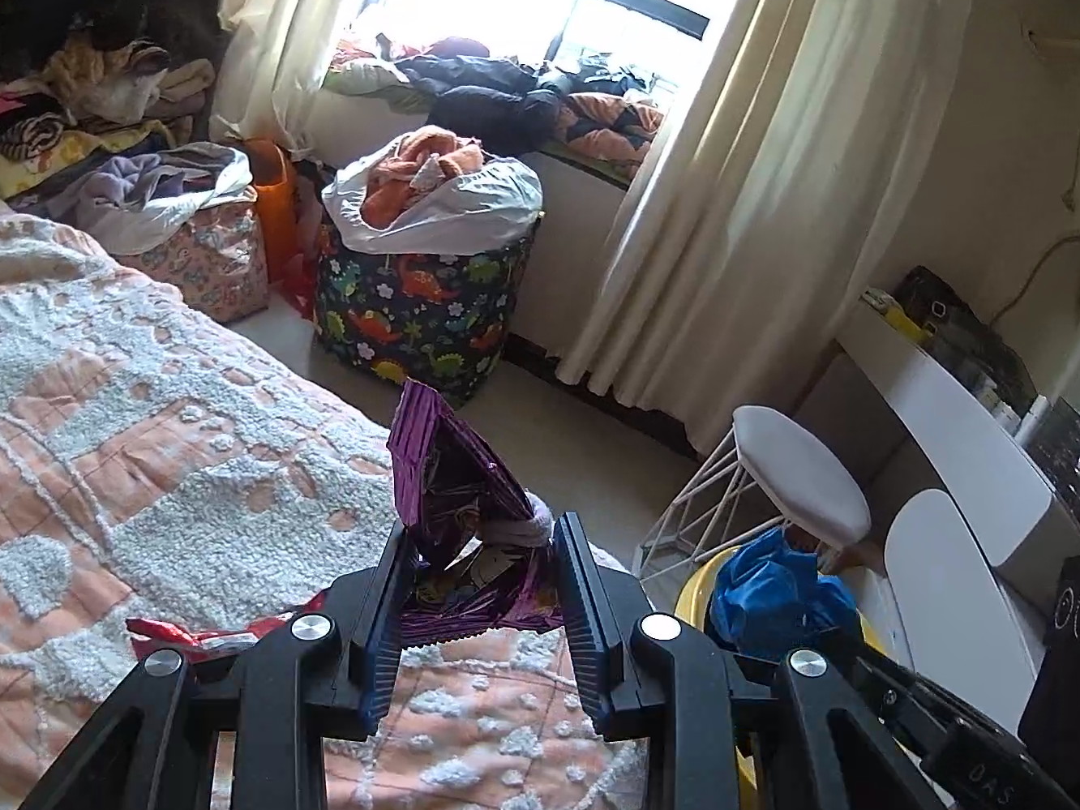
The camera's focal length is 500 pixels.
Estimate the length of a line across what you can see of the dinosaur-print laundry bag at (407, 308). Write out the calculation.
True span ≈ 51.1 cm
Opposite edges: (315, 308), (514, 308)
Apparent span = 514 - 315 = 199 px
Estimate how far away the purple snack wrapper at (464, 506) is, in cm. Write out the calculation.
True span ≈ 3.1 cm
Opposite edges: (399, 514), (530, 499)
Apparent span = √((530 - 399)² + (514 - 499)²) = 132 px
Depth = focal length · true span / apparent span = 500 · 3.1 / 132 = 11.7 cm
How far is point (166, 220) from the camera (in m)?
0.92
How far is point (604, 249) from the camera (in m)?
1.22
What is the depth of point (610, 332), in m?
1.27
